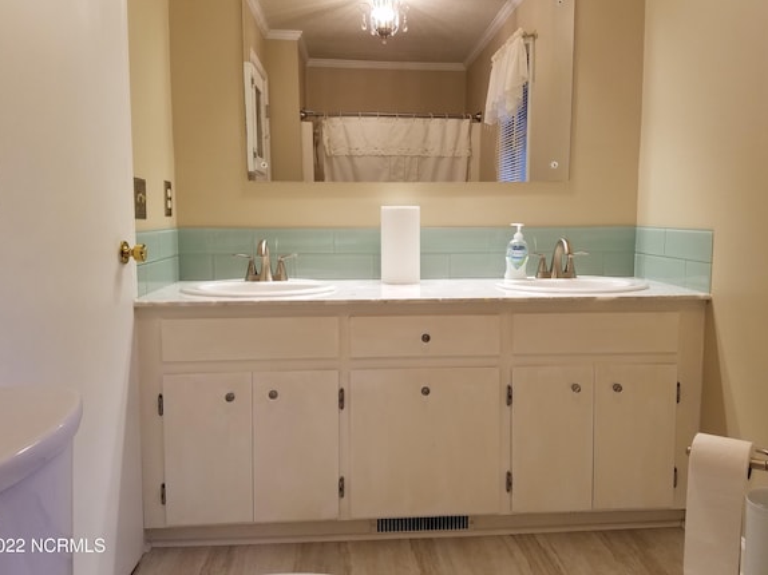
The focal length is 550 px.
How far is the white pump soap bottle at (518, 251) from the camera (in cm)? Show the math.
Opposite edges: (518, 223), (516, 279)
True span ≈ 21.3 cm
Span in the image = √((518 − 516)² + (279 − 223)²) = 56 px
Distance from the camera = focal length × true span ÷ span in the image = 550 × 21.3 ÷ 56 = 209.2 cm
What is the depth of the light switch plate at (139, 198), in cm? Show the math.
Opposite edges: (139, 177), (140, 219)
True span ≈ 13.3 cm
Span in the image = √((140 − 139)² + (219 − 177)²) = 42 px
Distance from the camera = focal length × true span ÷ span in the image = 550 × 13.3 ÷ 42 = 174.2 cm
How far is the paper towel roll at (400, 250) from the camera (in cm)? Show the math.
Opposite edges: (400, 205), (400, 284)
True span ≈ 29.0 cm
Span in the image = 284 − 205 = 79 px
Distance from the camera = focal length × true span ÷ span in the image = 550 × 29.0 ÷ 79 = 201.9 cm
